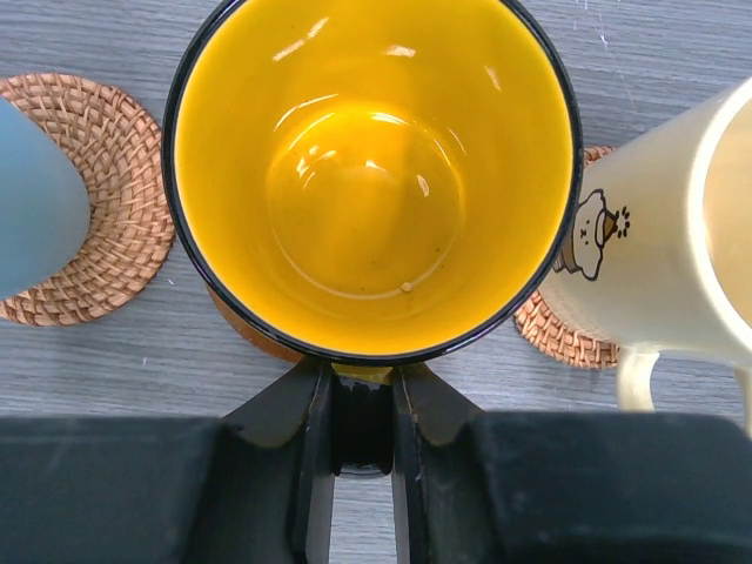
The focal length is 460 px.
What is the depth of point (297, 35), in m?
0.12
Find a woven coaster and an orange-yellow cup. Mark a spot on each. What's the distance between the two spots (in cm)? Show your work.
Woven coaster: at (95, 122), depth ≈ 19.2 cm
Orange-yellow cup: at (374, 159), depth ≈ 15.4 cm
Gap across the image ≈ 12.0 cm
Depth gap = 19.2 - 15.4 = 3.8 cm
Distance = sqrt(gap across the image^2 + depth gap^2) = sqrt(12.0^2 + 3.8^2) = 12.6 cm
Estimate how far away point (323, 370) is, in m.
0.11
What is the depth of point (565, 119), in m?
0.10
